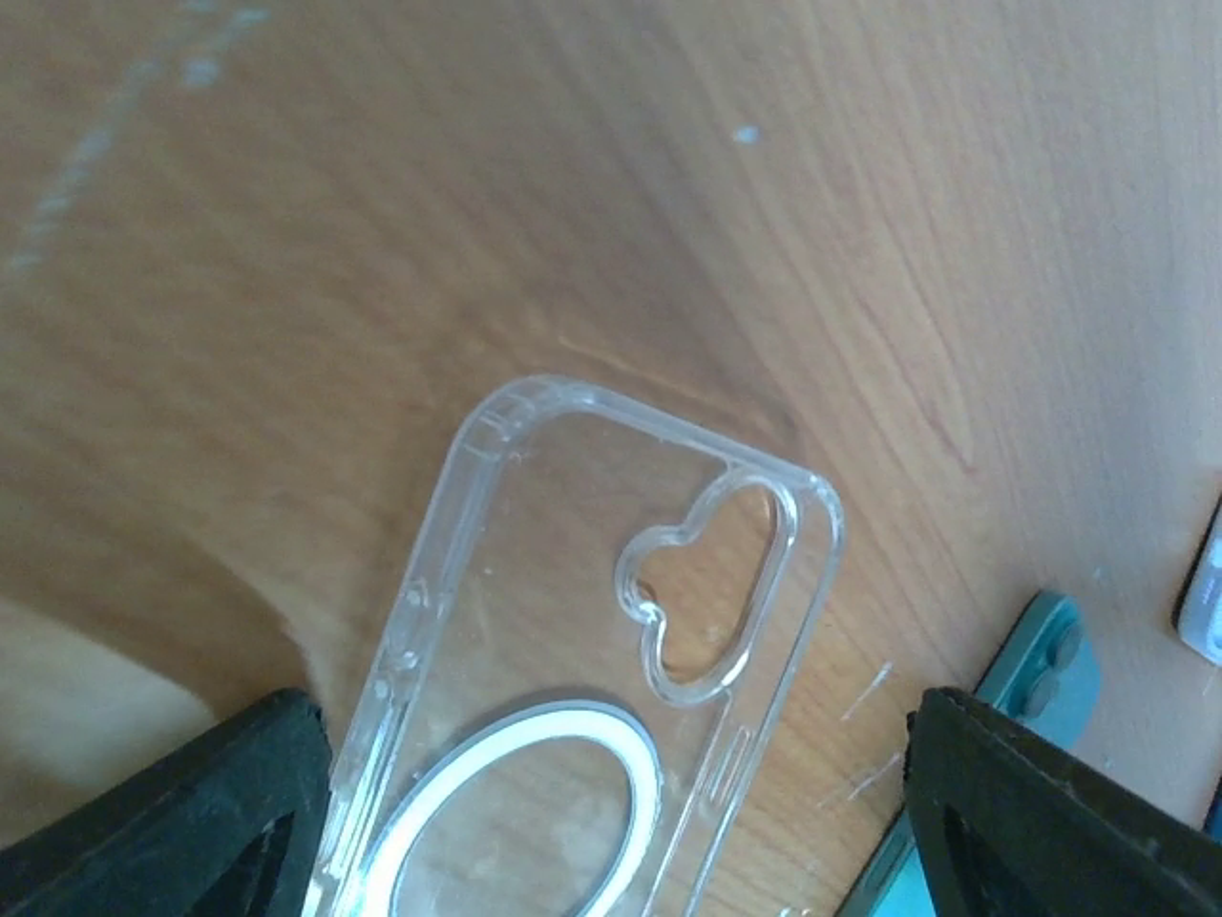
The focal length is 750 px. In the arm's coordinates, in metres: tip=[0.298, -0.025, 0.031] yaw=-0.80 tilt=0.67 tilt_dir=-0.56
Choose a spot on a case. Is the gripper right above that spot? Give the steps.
Case: at (524, 612)
Spot straight below the gripper: (518, 655)
Error right in the picture ≈ 0.001 m
Error up in the picture ≈ 0.007 m
Picture right, in the arm's axes = (cos(yaw), sin(yaw)) = (cos(-0.80), sin(-0.80)) = (0.697, -0.717)
Picture up, in the arm's axes = (-sin(yaw), cos(yaw)) = (0.717, 0.697)
Move = error right × picture right + error up × picture up = 0.001 × (0.697, -0.717) + 0.007 × (0.717, 0.697) = (0.006, 0.004) m
Target = tip + move = (0.298, -0.025) + (0.006, 0.004) = (0.304, -0.021) m
Length of the move = √(0.006² + 0.004²) = 0.007 m
Lined up (within 0.02 m)? 0.007 < 0.02, so yes
